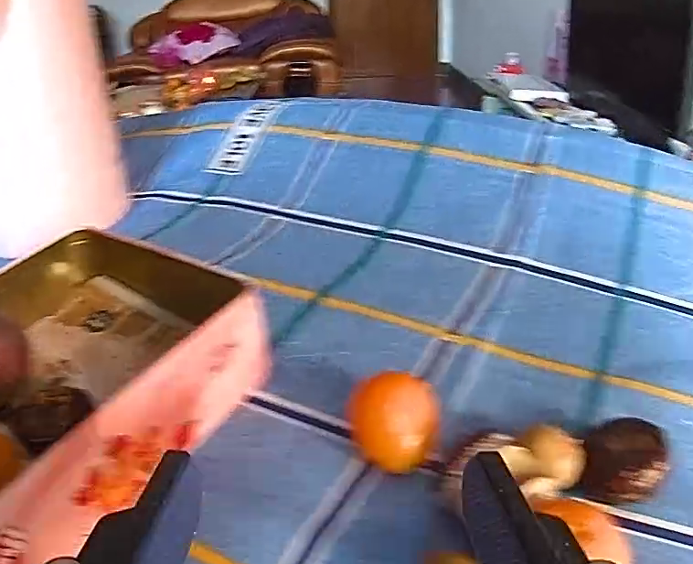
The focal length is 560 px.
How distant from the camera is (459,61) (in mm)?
4056

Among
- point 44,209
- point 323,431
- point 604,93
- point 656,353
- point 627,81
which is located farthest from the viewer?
point 604,93

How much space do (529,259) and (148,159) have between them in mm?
350

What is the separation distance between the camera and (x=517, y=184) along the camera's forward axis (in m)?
0.36

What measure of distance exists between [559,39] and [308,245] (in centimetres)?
217.8

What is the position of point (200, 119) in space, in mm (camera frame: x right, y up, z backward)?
(-133, 151, -493)

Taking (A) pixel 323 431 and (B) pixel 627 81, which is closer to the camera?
(A) pixel 323 431

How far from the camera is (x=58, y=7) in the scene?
326mm

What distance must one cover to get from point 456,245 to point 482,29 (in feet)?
11.78

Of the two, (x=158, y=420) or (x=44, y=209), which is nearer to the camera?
(x=158, y=420)

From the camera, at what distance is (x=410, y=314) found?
300 mm

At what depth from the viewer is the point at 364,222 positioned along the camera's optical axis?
1.245ft

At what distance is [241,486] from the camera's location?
208mm

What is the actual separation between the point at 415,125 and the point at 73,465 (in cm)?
33.7

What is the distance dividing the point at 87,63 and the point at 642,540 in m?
0.45

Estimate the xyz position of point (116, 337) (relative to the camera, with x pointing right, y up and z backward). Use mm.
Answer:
(-126, -29, -290)

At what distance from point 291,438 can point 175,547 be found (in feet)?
0.47

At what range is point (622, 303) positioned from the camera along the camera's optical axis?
0.978ft

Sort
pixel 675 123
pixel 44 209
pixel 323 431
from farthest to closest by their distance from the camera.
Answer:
pixel 675 123 > pixel 44 209 > pixel 323 431

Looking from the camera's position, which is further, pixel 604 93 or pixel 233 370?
pixel 604 93

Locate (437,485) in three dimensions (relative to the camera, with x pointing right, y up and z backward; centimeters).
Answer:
(3.6, -7.8, -20.5)

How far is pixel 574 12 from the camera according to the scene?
71.20 inches

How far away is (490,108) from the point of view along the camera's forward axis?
91.41 inches
